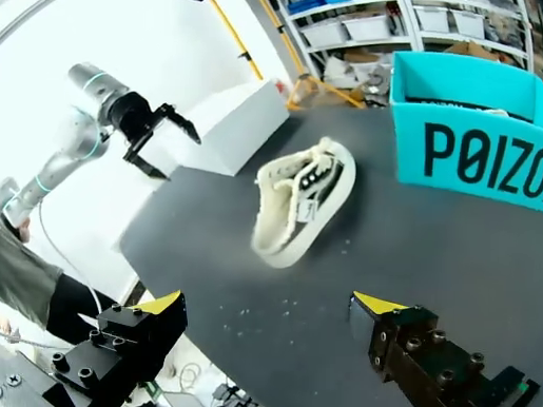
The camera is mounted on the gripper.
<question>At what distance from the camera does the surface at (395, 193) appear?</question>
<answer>0.338 m</answer>
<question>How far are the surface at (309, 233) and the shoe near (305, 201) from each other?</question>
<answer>0.055 m</answer>
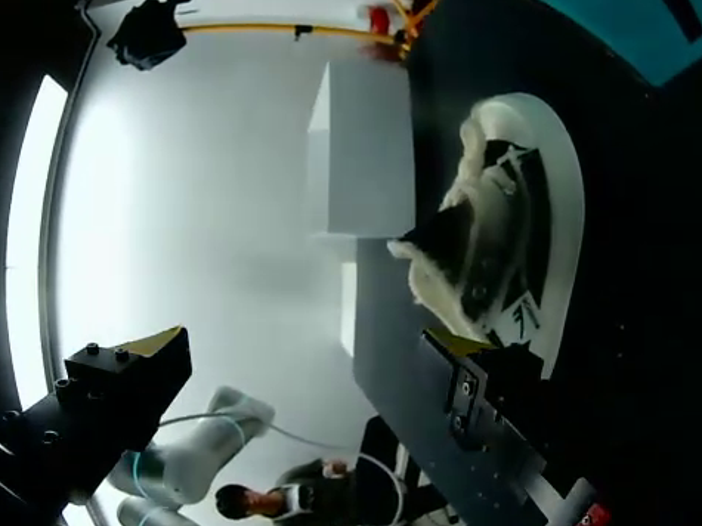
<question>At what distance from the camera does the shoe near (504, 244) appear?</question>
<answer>0.186 m</answer>
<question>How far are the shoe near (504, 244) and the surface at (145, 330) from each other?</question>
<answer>1.803 m</answer>
